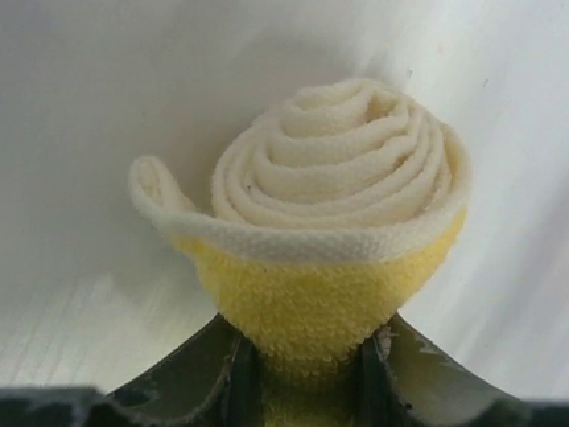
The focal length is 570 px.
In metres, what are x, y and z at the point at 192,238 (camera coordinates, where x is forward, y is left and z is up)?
(0.097, 0.015, -0.004)

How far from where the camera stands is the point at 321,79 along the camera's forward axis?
0.479 ft

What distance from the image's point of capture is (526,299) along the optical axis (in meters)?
0.332

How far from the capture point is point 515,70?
0.669ft

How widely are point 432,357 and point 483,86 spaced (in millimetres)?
136

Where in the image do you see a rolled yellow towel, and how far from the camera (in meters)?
[342,177], 0.106 meters

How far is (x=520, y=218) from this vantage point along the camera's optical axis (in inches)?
10.66

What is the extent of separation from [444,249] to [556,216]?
0.751 feet

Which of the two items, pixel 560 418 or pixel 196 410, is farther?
pixel 196 410

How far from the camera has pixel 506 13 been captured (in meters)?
0.184

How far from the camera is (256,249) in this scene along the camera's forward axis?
0.093m

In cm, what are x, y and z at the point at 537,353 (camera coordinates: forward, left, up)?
(40.5, -18.5, -10.2)

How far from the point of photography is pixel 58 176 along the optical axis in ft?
0.375

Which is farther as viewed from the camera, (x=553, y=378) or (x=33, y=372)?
(x=553, y=378)

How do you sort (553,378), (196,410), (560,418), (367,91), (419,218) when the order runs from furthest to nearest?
1. (553,378)
2. (367,91)
3. (419,218)
4. (196,410)
5. (560,418)

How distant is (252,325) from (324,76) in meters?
0.075

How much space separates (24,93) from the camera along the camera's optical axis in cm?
10.3

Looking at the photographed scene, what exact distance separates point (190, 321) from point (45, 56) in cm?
8.1
